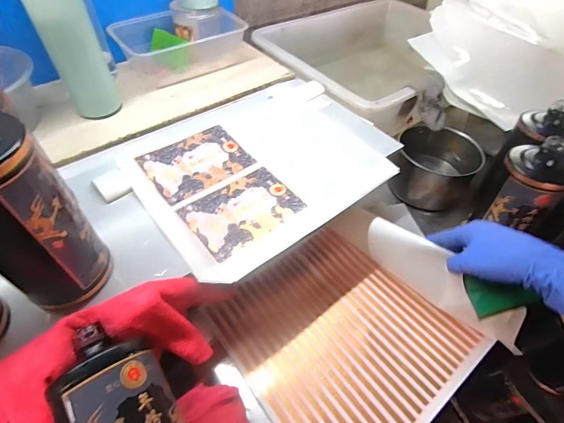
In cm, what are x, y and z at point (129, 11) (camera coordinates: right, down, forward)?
(-26.1, -34.1, 56.3)

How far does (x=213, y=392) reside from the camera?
13.55 inches

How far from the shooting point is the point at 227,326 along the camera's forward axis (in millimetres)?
428

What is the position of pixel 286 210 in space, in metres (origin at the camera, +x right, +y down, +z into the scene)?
(0.006, -0.001, 0.403)

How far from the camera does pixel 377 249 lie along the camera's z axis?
0.458 meters

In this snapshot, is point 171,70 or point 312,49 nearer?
point 171,70

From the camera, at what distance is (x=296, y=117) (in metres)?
0.532

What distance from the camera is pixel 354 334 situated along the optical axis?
1.415ft

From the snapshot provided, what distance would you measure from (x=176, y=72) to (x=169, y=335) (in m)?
0.446

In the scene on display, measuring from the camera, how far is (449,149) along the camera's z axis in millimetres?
601

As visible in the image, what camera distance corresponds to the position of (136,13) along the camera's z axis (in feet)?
1.879

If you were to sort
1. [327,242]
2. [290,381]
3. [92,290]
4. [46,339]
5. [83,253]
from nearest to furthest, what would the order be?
1. [46,339]
2. [83,253]
3. [92,290]
4. [290,381]
5. [327,242]

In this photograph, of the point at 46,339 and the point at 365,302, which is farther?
the point at 365,302

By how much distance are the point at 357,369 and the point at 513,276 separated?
0.670ft

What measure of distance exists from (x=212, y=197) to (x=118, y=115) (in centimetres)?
23.2

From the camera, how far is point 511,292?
1.062 feet

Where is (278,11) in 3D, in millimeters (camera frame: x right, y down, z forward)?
(-8, -463, 761)

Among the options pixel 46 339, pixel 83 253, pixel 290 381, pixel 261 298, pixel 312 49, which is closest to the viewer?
pixel 46 339

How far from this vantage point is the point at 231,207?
0.403m

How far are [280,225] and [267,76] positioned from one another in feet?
1.075

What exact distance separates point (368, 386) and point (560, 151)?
35.6 cm

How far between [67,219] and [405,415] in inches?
15.63

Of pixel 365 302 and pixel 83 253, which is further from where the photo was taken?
pixel 365 302
